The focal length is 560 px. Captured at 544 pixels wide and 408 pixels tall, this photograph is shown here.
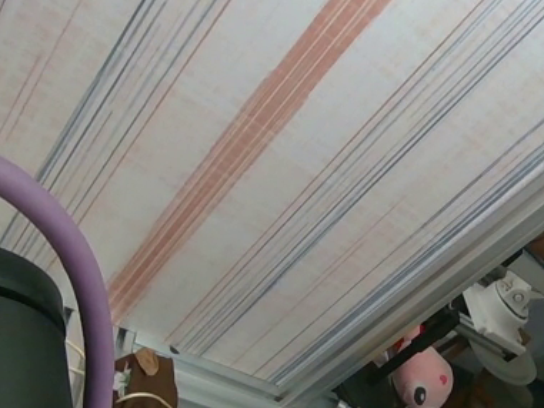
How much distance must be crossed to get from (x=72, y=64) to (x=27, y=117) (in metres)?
0.062

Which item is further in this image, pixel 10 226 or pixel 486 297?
pixel 486 297

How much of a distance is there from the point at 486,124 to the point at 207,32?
0.794 ft

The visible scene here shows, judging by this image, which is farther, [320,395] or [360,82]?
[320,395]

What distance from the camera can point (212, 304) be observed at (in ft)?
1.953

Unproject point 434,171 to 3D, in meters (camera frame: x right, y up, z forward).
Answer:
(0.149, 0.029, 0.499)

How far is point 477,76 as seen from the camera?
1.452 ft

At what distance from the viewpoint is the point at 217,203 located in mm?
515

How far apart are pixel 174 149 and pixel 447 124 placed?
0.232 metres

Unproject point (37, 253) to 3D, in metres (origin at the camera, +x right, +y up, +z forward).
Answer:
(-0.219, -0.047, 0.545)

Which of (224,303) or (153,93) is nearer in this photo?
(153,93)

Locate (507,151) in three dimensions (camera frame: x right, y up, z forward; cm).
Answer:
(21.3, 4.7, 48.7)

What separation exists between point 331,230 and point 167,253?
160 mm

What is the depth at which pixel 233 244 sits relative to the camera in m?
0.545

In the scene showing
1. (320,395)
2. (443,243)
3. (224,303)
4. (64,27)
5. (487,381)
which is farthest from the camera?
(487,381)

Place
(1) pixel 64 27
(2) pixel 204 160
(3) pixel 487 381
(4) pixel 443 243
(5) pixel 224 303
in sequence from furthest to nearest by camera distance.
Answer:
(3) pixel 487 381 > (5) pixel 224 303 > (4) pixel 443 243 > (2) pixel 204 160 > (1) pixel 64 27

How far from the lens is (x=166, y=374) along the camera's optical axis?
562 millimetres

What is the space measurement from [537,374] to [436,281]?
2996 mm

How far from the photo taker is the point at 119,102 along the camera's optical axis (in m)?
0.454

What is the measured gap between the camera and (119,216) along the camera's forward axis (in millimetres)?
522

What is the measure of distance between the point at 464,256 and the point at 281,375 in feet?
0.906

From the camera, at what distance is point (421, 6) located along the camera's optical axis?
0.410 m

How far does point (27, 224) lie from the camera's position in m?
0.524
